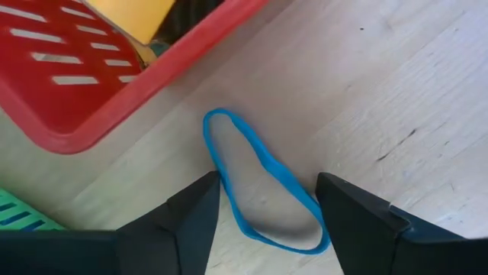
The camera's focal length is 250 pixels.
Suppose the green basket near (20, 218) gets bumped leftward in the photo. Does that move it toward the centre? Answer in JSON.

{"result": "no"}

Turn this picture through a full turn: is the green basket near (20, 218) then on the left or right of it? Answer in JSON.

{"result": "left"}

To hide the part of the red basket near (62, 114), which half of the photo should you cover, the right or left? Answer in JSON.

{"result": "left"}

